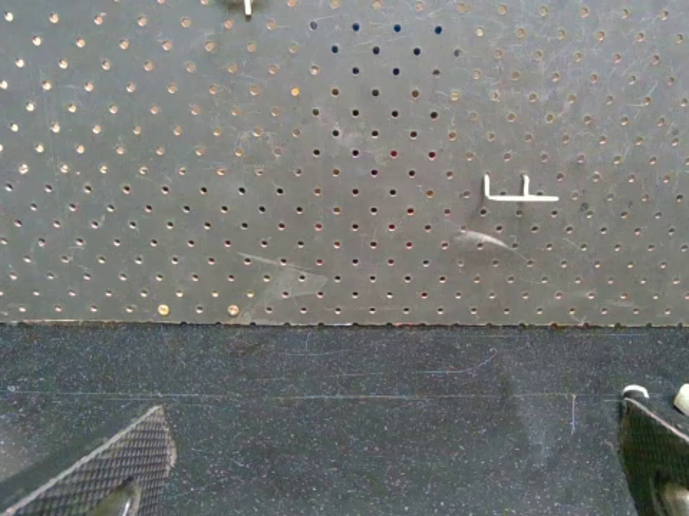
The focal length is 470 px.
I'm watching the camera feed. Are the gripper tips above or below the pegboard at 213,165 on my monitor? below
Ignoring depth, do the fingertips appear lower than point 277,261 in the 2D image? yep
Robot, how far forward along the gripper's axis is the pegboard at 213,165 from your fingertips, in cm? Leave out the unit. 22.9
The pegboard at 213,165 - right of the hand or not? nope
